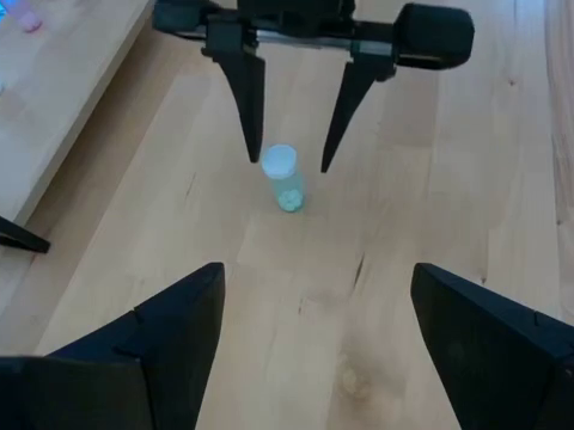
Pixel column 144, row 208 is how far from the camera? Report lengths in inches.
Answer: Pixel column 144, row 208 sits about 14.0 inches away.
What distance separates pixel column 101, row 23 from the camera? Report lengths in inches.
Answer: I'd say 17.1 inches.
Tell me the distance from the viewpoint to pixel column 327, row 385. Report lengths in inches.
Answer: The depth is 10.3 inches.
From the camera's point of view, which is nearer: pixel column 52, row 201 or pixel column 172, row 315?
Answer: Pixel column 172, row 315 is closest.
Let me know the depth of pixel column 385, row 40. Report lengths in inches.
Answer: Somewhere near 8.9 inches.
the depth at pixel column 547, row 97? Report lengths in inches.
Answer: 13.8 inches, roughly.
